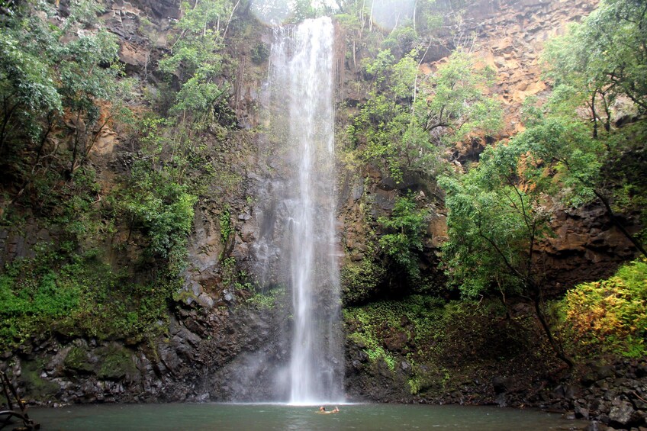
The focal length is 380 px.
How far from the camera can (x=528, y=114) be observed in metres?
13.8

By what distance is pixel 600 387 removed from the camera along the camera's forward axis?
10.1m

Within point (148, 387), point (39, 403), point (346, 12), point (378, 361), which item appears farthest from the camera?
point (346, 12)

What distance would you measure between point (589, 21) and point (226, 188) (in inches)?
579

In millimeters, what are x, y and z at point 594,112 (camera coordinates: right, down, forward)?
(9445, -3587, 13227)

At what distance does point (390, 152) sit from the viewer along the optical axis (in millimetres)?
18109

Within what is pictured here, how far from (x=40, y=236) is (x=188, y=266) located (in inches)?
189

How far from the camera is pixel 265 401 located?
13.3 meters

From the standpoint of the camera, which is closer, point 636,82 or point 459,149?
point 636,82

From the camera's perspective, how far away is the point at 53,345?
11.0 m

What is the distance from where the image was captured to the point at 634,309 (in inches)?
407

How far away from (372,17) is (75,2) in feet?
55.2

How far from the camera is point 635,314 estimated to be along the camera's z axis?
10297 millimetres

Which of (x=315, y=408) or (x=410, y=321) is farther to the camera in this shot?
(x=410, y=321)

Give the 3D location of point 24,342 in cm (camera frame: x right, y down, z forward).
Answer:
(-833, 354, 1056)

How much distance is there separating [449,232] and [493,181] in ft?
7.41

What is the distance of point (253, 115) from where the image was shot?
19.8 metres

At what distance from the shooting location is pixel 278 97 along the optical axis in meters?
20.7

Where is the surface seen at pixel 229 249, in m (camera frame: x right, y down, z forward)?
(-3.87, 1.41, 15.59)

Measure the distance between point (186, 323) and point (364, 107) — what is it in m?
14.4

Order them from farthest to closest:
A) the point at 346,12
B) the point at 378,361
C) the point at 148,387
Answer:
the point at 346,12
the point at 378,361
the point at 148,387

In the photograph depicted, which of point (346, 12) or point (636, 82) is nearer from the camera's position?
point (636, 82)

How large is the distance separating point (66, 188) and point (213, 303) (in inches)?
260
